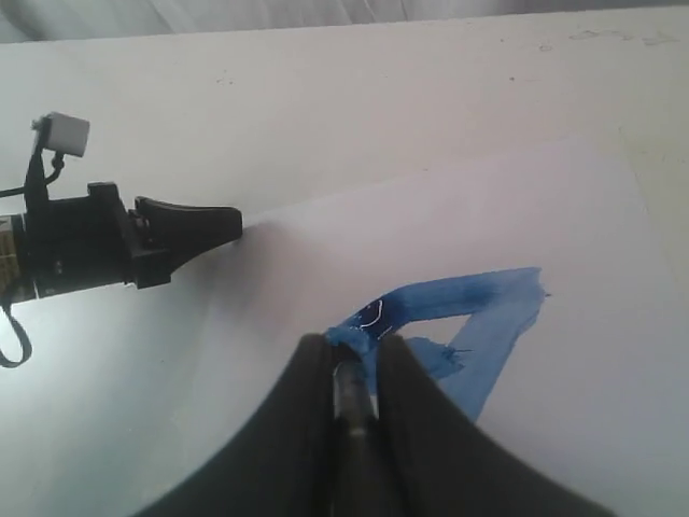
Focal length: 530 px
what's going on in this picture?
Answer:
a dark gripper at the bottom of the view is at one end of a blue strip on a pale surface, with a black device that has a pointed tip and a cable coming in from the left.
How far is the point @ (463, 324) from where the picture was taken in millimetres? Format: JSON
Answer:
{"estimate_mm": 303}
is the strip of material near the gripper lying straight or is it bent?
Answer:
it's bent, with a sharp turn partway along it.
